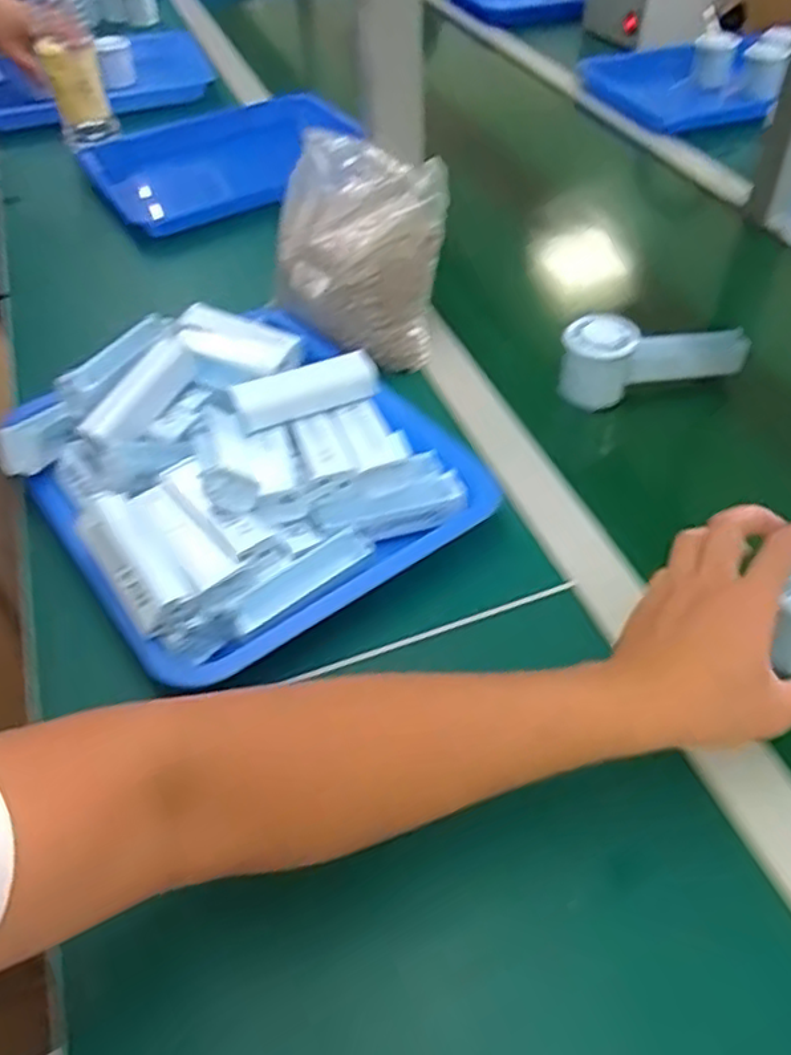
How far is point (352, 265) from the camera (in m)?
0.64
